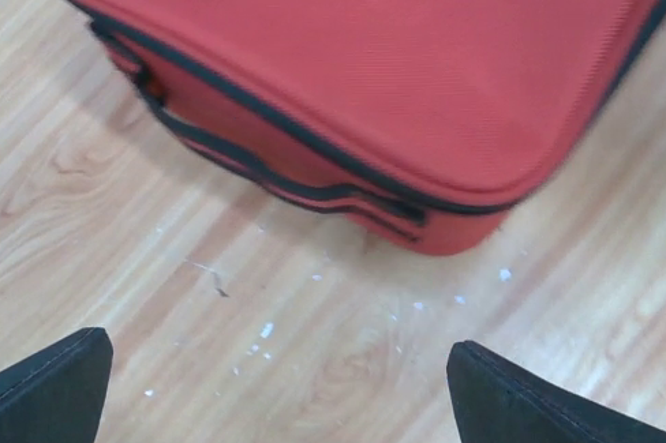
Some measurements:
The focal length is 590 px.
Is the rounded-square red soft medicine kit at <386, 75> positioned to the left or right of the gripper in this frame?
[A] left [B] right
[B]
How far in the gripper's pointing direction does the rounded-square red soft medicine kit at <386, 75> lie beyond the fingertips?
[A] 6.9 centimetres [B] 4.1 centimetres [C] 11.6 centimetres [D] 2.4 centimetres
[C]
